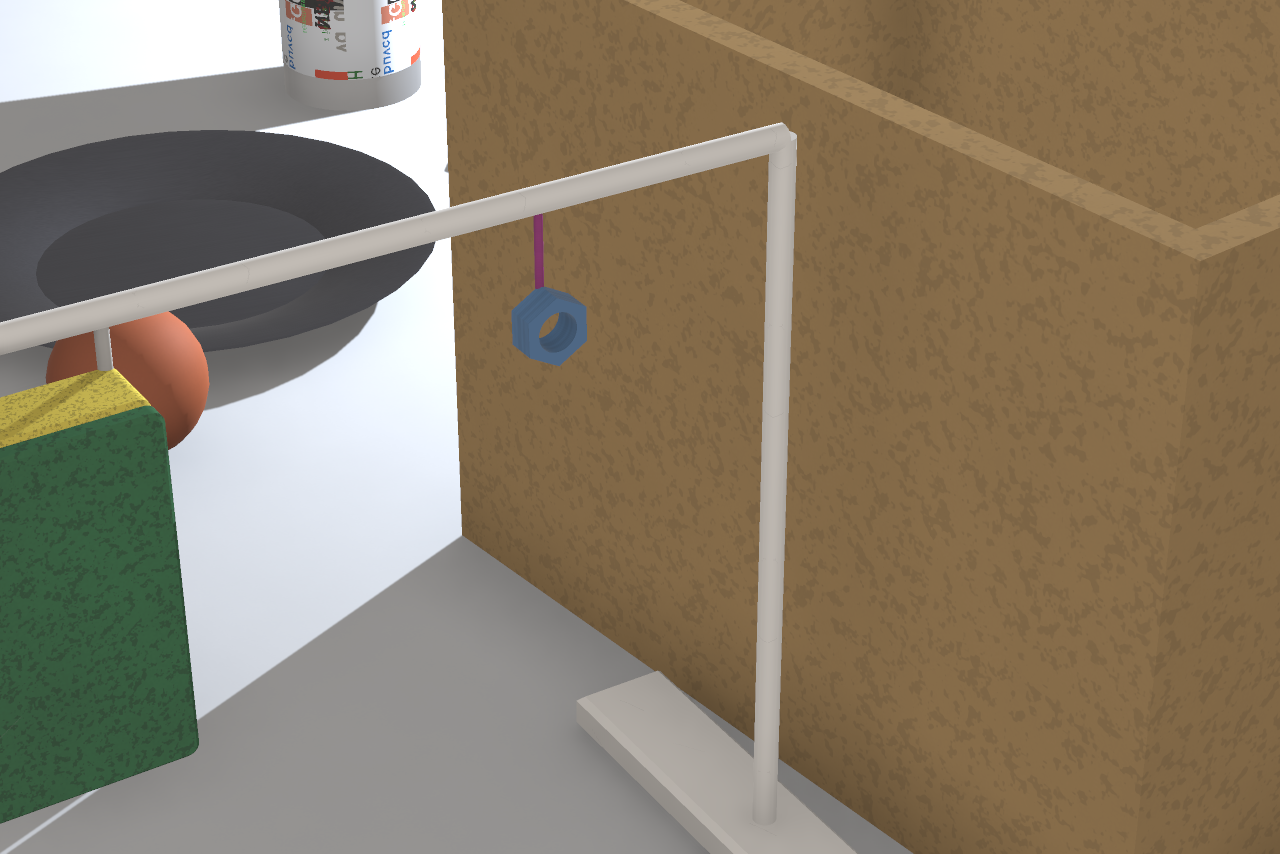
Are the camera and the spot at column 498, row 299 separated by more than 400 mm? yes
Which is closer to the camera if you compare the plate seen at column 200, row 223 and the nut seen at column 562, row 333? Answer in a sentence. Pretty sure it's the nut.
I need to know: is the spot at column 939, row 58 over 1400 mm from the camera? no
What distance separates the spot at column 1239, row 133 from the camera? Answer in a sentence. The depth is 864 mm.
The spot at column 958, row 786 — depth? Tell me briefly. 769 mm or so.
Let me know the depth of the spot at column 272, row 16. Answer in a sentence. The depth is 1361 mm.
